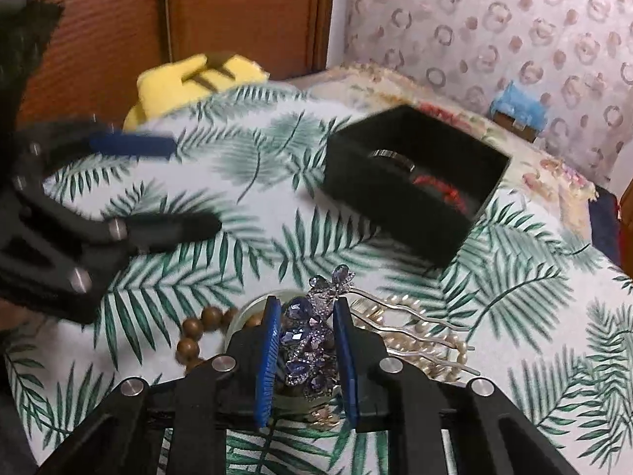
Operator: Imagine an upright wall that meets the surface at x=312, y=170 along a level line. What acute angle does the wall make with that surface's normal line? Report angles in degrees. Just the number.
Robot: 0
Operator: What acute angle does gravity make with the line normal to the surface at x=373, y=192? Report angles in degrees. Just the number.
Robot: 89
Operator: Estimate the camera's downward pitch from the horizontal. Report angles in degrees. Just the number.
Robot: 48
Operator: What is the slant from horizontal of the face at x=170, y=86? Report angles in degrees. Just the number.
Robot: 37
